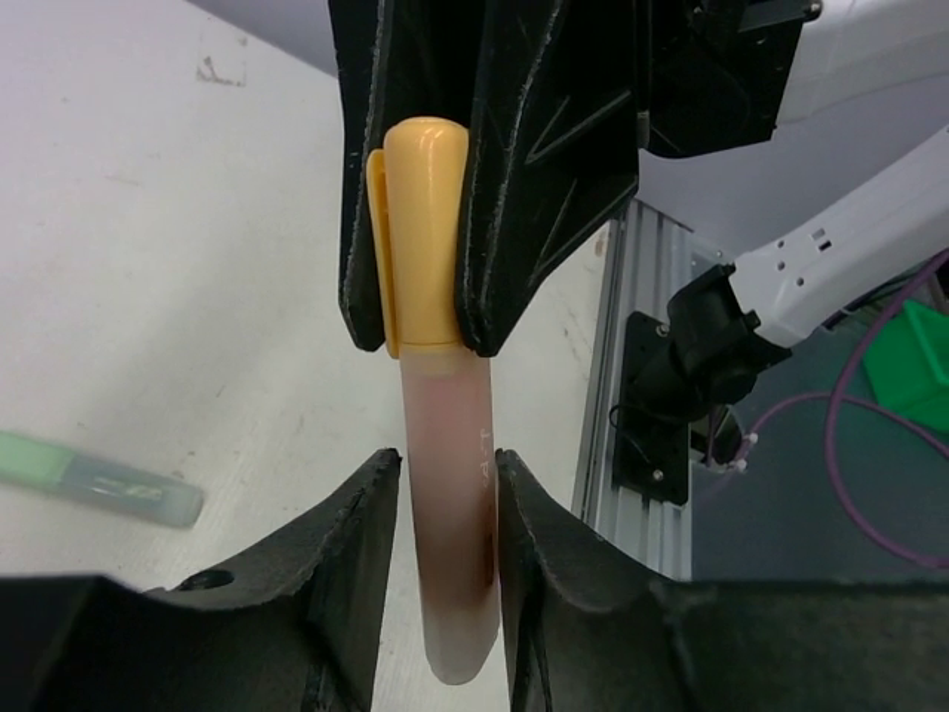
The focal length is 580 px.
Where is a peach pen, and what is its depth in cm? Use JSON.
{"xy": [417, 171], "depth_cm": 10.0}
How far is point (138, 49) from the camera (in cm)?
53.4
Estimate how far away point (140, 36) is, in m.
0.54
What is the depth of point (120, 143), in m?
0.47
